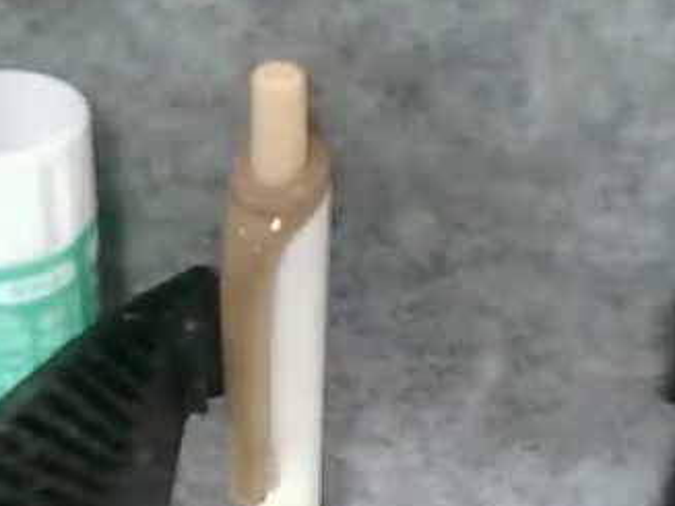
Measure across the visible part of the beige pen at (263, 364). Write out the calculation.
Real span ≈ 1.1 cm
Opposite edges: (224, 363), (323, 366)
Span in the image = √((323 - 224)² + (366 - 363)²) = 99 px
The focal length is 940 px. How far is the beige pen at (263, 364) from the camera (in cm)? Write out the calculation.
Distance from the camera = focal length · real span / span in the image = 940 · 1.1 / 99 = 10.4 cm
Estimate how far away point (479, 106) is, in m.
0.095
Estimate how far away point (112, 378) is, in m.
0.098
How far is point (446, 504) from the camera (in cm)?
12.8
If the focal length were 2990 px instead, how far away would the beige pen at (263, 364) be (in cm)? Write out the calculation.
Distance from the camera = focal length · real span / span in the image = 2990 · 1.1 / 99 = 33.2 cm
